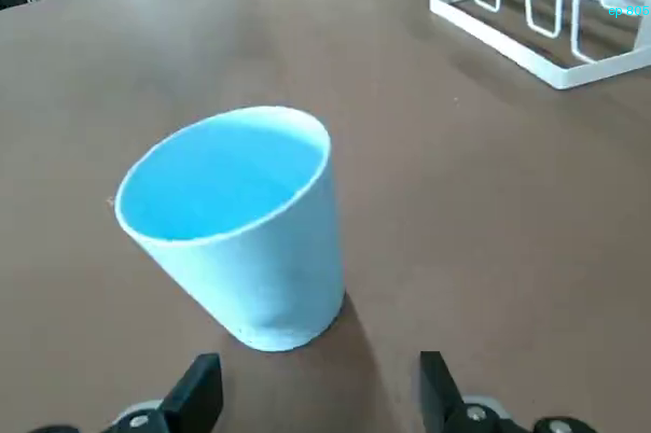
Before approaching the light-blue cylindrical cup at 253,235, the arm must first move 1.8 centimetres left and 5.2 centimetres up.
